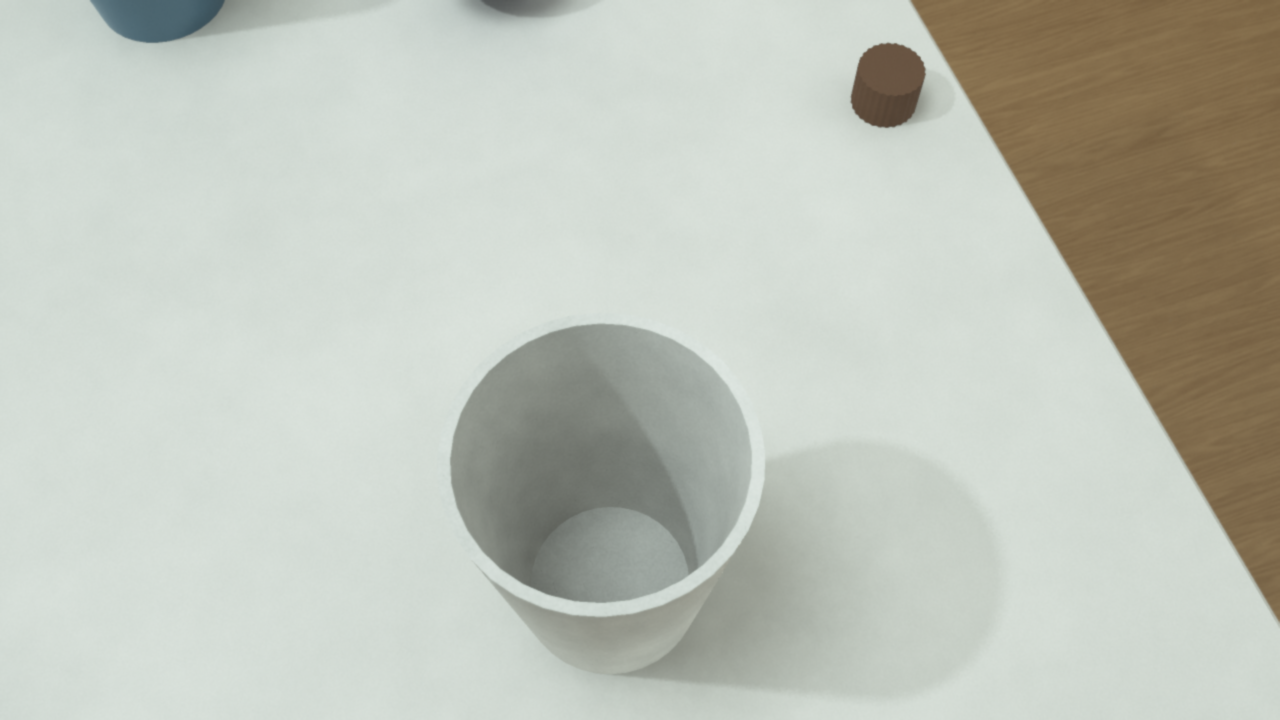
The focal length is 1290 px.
1. Report the depth value at the cap @ (887, 85). Give it in centimeters. Leave out the unit.
44.7
2. Need the farther of the spot at (516, 567) and the spot at (289, 74) from the camera.
spot at (289, 74)
3. Can you tell how much farther the camera is from the spot at (1222, 390) than from the spot at (496, 469)? Give it in centimeters. Leave out the unit.
82.9
